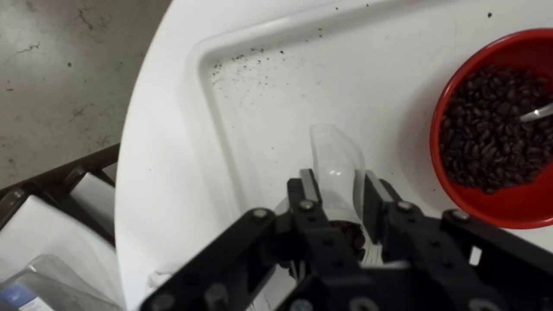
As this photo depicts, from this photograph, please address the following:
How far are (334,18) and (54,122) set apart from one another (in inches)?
47.07

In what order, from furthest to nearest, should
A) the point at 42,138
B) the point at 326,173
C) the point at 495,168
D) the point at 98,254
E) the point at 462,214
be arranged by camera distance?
the point at 42,138 → the point at 98,254 → the point at 495,168 → the point at 326,173 → the point at 462,214

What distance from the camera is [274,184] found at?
0.341 m

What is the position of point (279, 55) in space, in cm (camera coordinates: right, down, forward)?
(0.3, -9.9, 31.5)

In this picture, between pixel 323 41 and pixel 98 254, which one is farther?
pixel 98 254

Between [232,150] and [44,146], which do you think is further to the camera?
[44,146]

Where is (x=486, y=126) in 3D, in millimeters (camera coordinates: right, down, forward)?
(194, -27, 293)

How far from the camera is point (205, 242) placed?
0.366 metres

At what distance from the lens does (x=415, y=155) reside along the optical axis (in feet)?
1.077

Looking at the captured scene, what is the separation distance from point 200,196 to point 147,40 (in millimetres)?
896

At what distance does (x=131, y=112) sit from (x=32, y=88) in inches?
42.00

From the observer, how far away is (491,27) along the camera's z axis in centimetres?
30.1

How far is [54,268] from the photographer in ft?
1.960

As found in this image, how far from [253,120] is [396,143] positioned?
0.149 m

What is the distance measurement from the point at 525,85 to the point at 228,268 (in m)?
0.321

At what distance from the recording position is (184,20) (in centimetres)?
31.9

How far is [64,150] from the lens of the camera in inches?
45.32

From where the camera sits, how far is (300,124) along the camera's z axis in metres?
0.327

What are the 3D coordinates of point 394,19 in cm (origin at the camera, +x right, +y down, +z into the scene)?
(11.2, -13.0, 30.2)

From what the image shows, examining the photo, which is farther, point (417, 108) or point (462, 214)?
point (417, 108)

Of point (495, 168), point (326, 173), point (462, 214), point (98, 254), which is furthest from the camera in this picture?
point (98, 254)

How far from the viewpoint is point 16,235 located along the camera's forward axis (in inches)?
22.42

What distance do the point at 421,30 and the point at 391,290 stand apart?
288mm
